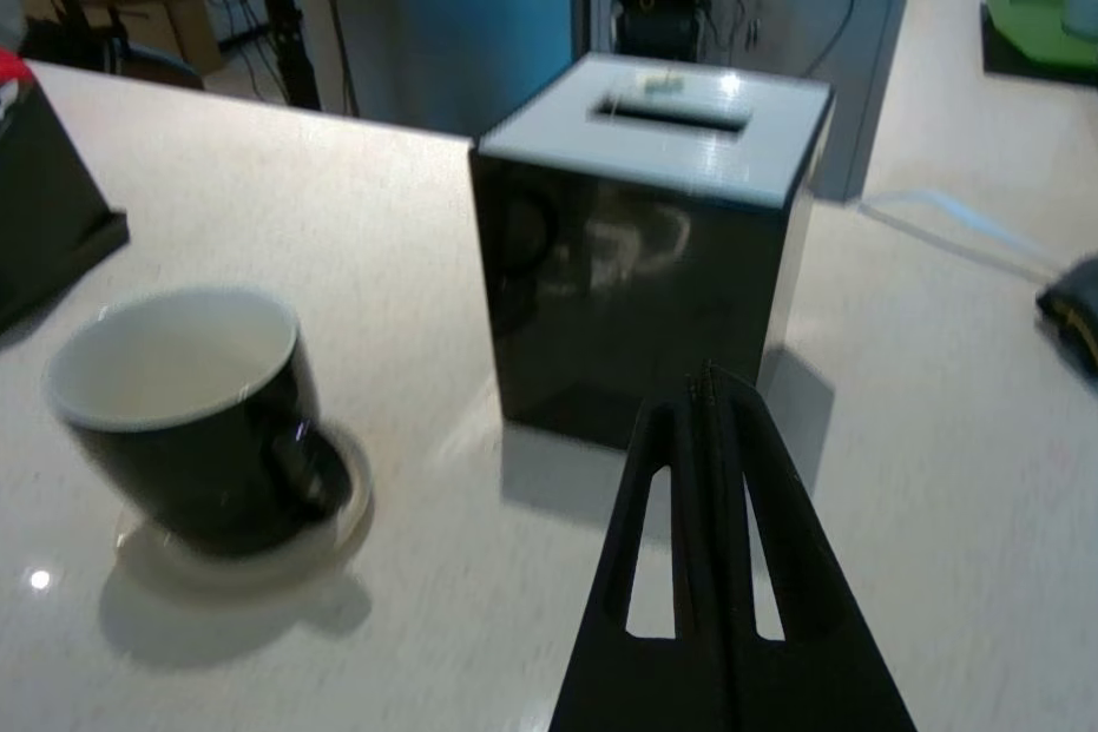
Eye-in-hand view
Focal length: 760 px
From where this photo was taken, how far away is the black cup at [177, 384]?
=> 29.3 centimetres
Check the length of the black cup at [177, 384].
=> 11.2 centimetres
